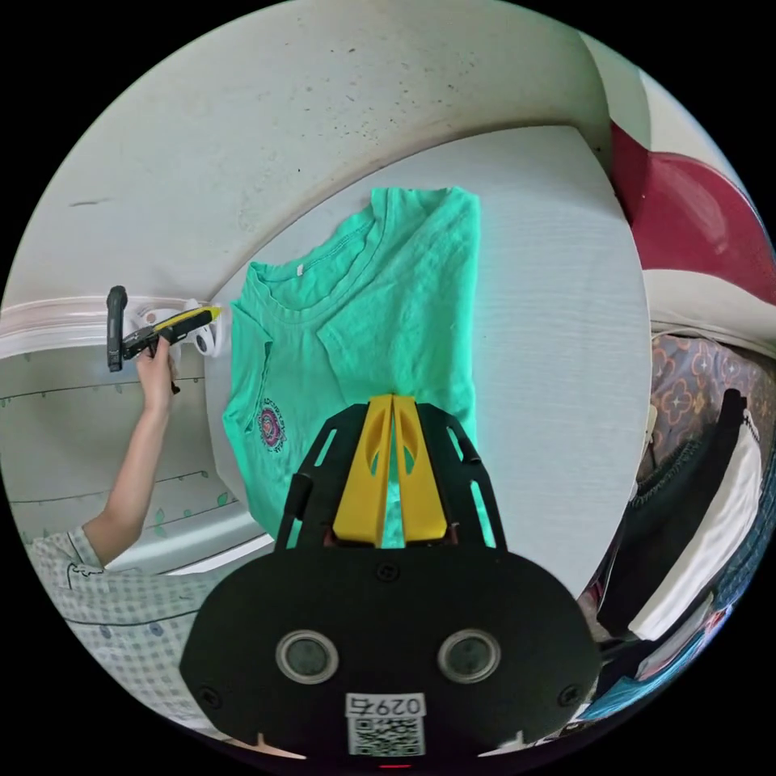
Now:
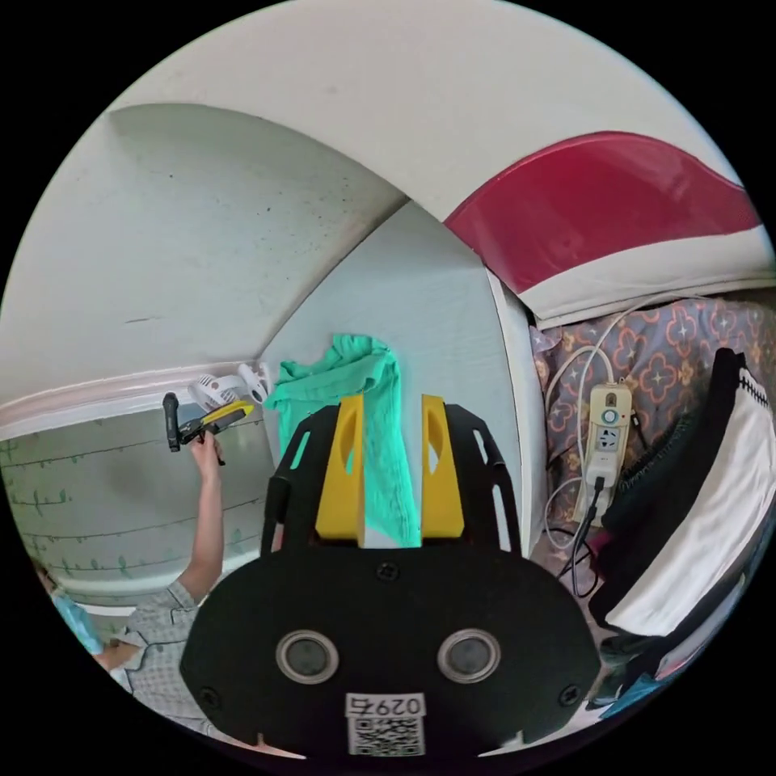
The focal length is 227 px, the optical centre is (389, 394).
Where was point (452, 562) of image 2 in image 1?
on the gripper
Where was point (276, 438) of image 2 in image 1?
[217, 403]
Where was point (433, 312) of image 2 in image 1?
[561, 244]
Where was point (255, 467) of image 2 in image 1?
[187, 433]
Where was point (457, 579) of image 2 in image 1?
on the gripper
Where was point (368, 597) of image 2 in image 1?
on the gripper
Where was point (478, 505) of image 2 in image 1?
on the gripper
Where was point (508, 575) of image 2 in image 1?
on the gripper
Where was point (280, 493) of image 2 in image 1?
on the gripper
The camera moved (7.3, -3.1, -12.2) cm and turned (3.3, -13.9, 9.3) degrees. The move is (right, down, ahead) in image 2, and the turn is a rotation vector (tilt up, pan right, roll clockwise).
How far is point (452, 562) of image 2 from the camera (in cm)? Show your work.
In image 1: it moves with the camera, so can't triangulate
Depth ≈ 4.5 cm
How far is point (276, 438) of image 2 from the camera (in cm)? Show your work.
In image 1: (217, 403)
Lens distortion: too large to triangulate
Depth ≈ 67.9 cm
